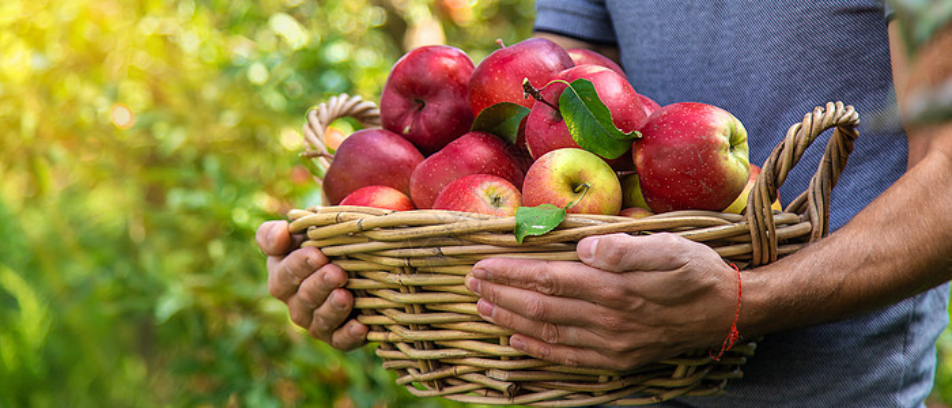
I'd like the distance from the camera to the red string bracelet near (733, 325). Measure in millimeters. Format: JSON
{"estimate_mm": 643}
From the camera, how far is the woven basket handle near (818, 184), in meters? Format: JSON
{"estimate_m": 0.649}
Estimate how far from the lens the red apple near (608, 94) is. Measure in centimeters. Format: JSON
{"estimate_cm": 71.2}
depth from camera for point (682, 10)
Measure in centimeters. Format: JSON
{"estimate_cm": 88.8}
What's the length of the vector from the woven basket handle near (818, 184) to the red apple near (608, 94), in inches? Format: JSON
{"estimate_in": 6.4}
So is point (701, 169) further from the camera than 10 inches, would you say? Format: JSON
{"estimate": true}
